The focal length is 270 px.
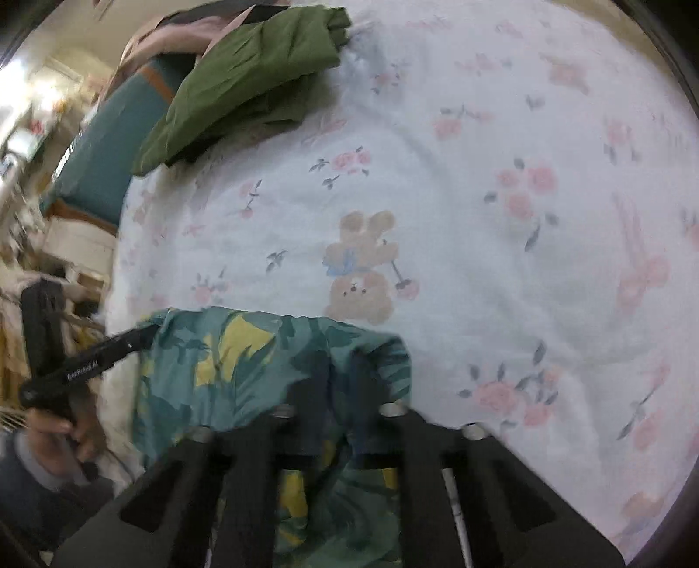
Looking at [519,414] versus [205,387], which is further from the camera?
[205,387]

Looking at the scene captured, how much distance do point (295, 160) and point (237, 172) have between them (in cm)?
8.5

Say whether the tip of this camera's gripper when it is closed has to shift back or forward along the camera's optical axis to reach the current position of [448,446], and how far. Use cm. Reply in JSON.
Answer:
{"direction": "back", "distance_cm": 6.3}

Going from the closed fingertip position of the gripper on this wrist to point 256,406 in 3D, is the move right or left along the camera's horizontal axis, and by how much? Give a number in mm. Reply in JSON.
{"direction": "left", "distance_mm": 45}

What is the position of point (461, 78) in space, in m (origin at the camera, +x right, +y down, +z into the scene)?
(0.104, -0.181, 0.158)

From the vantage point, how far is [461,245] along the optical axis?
0.139 m

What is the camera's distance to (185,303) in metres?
0.249

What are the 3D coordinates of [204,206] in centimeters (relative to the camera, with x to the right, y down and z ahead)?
(-16.1, -10.1, 28.1)

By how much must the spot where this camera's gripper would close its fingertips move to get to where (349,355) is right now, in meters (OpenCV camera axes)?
(0.003, -0.008, -0.012)

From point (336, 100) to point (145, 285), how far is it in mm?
339

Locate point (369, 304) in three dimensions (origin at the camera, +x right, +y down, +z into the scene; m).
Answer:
(0.018, 0.008, 0.159)

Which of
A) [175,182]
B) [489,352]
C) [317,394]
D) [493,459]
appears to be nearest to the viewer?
[493,459]

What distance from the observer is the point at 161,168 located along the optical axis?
37.9 centimetres

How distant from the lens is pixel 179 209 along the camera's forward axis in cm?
31.3

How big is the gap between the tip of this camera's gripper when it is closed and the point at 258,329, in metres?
0.052

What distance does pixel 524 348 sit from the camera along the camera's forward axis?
0.358ft

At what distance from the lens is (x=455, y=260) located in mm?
139

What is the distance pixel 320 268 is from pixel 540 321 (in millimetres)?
140

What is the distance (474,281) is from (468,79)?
7.05 inches

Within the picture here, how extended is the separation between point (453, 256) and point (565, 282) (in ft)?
0.220

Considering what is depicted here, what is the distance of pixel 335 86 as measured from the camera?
0.230m

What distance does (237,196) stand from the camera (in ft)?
0.828

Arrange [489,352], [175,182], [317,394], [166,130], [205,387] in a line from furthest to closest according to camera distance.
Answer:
[175,182]
[166,130]
[205,387]
[489,352]
[317,394]

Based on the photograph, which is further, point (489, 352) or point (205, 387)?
point (205, 387)

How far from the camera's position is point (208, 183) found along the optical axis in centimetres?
29.3

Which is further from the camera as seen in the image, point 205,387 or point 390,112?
point 390,112

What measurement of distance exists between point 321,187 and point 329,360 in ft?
0.461
